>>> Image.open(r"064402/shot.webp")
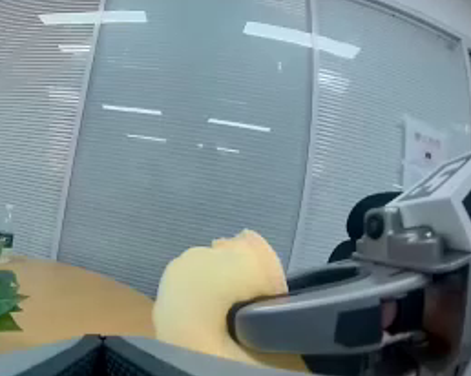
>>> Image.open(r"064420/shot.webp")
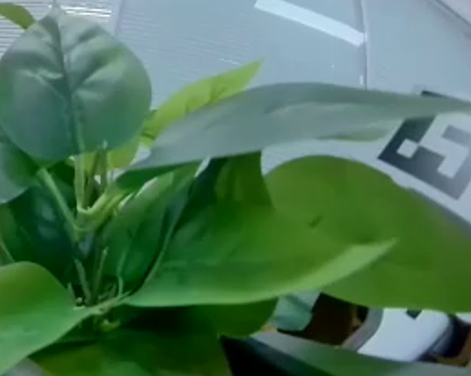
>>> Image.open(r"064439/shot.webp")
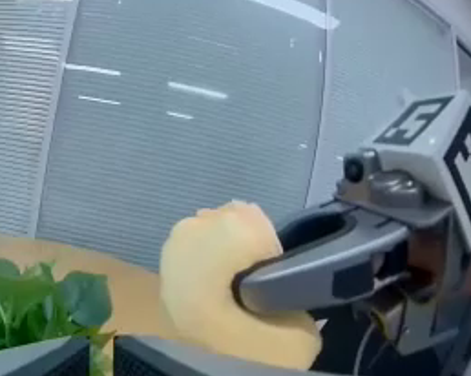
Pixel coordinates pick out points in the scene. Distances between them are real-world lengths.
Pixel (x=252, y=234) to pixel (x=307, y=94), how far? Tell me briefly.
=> Just about 4 ft.
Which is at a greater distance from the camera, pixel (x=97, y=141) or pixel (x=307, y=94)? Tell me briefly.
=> Probably pixel (x=307, y=94).
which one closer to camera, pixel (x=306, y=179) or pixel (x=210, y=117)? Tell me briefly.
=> Pixel (x=210, y=117).
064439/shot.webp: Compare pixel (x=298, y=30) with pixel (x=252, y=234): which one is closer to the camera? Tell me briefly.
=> That's pixel (x=252, y=234).
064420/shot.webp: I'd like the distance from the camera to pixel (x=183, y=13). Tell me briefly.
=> 3 ft, roughly.
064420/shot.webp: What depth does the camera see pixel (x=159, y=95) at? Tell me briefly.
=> Depth: 3 ft.
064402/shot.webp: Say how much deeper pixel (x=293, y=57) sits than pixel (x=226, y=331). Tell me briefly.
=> My estimate is 4 ft.
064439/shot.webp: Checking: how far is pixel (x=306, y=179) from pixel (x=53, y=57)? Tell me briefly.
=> Roughly 4 ft in a straight line.
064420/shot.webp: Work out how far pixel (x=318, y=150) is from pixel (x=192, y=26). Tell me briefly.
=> About 2 ft apart.
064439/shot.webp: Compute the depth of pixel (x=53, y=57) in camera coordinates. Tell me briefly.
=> Around 3 ft.
